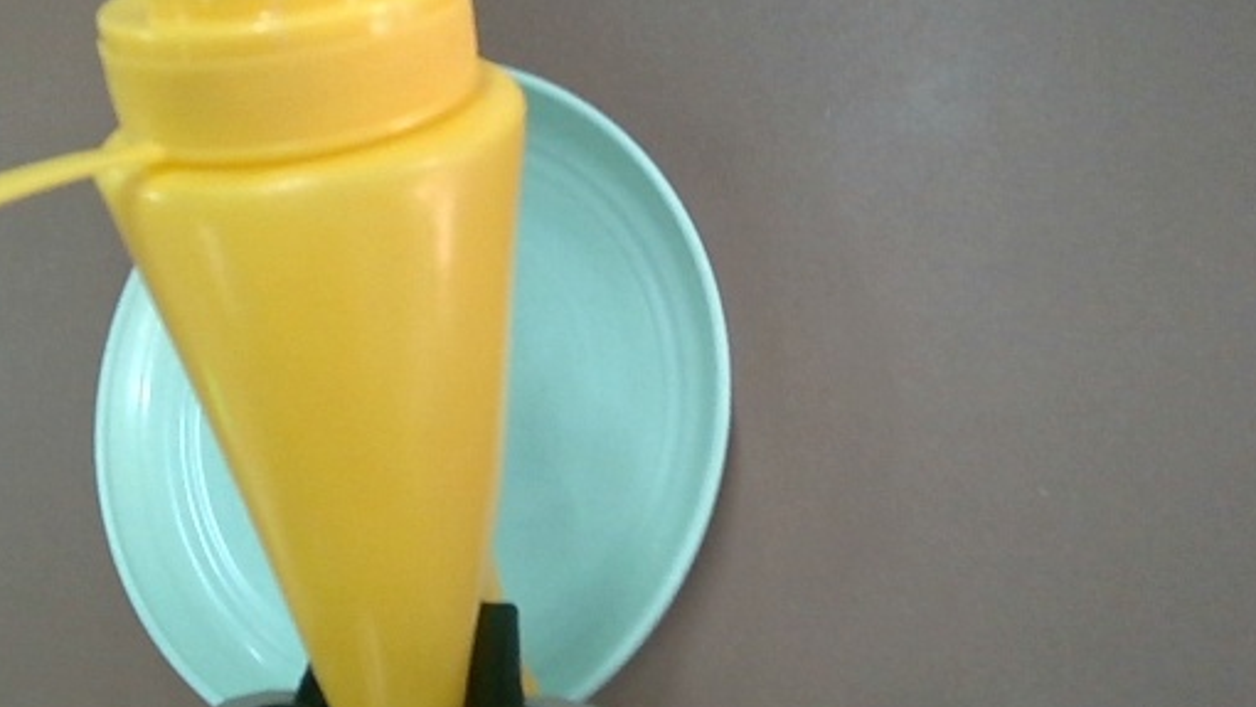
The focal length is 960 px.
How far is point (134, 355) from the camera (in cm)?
31.0
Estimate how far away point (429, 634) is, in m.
0.115
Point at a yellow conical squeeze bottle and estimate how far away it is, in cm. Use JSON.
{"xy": [318, 230], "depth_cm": 8.8}
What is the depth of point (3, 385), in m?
0.357
